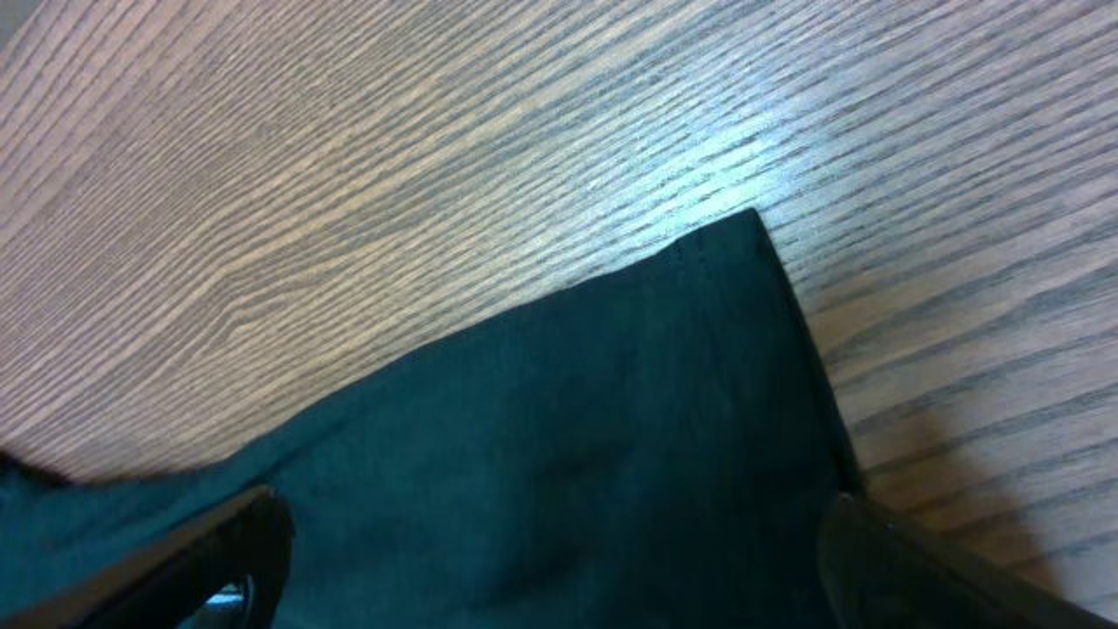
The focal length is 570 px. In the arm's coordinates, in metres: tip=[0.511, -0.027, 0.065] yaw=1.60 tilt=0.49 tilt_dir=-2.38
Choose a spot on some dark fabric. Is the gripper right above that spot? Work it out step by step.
Dark fabric: pixel (577, 472)
Going straight down, the gripper lands at: (638, 420)
Gap right in the image ≈ -0.019 m
Gap up in the image ≈ -0.017 m
Image right, in the arm's axes = (cos(yaw), sin(yaw)) = (cos(1.60), sin(1.60)) = (-0.029, 1.000)
Image up, in the arm's axes = (-sin(yaw), cos(yaw)) = (-1.000, -0.029)
Move = gap right × image right + gap up × image up = -0.019 × (-0.029, 1.000) + (-0.017) × (-1.000, -0.029) = (0.018, -0.019) m
Goal = tip + move = (0.511, -0.027) + (0.018, -0.019) = (0.529, -0.046) m
Distance to move = √(0.018² + (-0.019)²) = 0.026 m
Lined up (within 0.02 m)? 0.026 ≥ 0.02, so no
